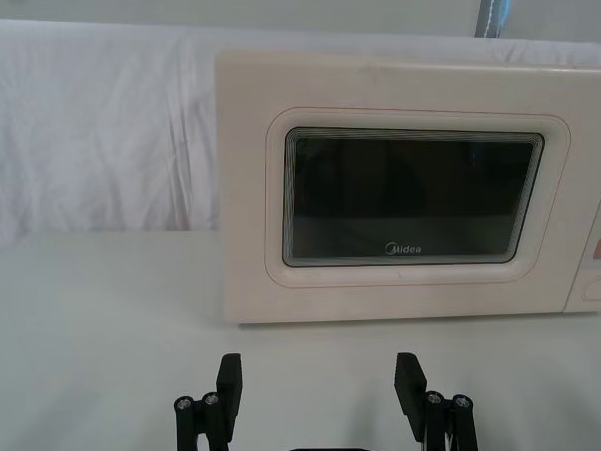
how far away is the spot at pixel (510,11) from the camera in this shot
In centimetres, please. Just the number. 87.5
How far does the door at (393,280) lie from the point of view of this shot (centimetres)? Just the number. 37.9
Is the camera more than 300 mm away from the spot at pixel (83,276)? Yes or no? yes
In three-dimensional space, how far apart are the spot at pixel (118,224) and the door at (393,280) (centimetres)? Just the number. 51.1
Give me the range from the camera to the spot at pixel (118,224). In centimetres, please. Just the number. 68.4
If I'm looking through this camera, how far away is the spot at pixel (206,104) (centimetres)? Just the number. 63.1
